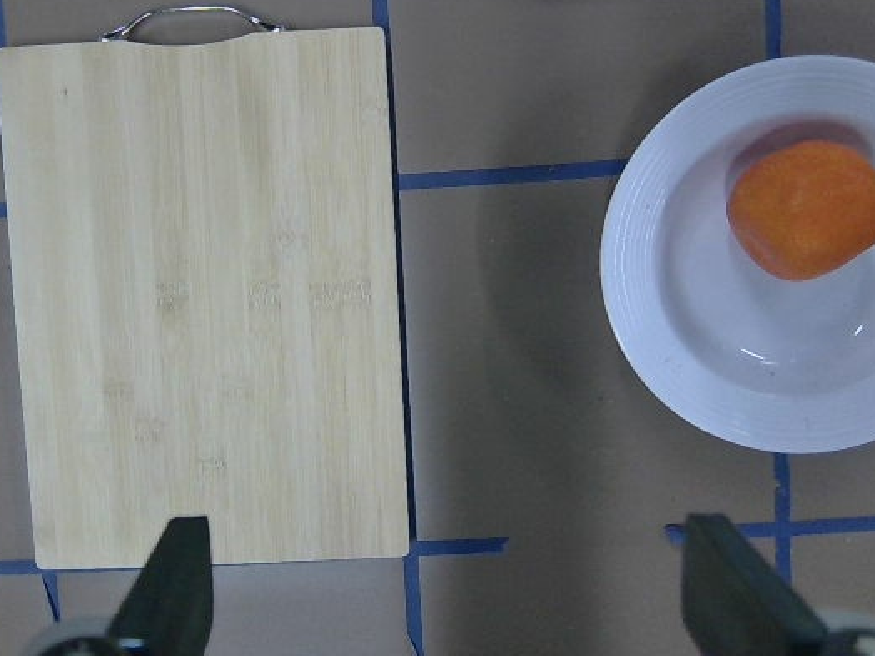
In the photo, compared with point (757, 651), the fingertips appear higher.
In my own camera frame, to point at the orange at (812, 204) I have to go up.
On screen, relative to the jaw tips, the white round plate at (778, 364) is higher.
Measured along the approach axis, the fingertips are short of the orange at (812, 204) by 11 inches.
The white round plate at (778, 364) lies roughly 16 inches from the fingertips.
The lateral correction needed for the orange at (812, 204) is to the right.
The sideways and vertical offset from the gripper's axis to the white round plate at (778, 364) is 9 inches to the right and 2 inches down.
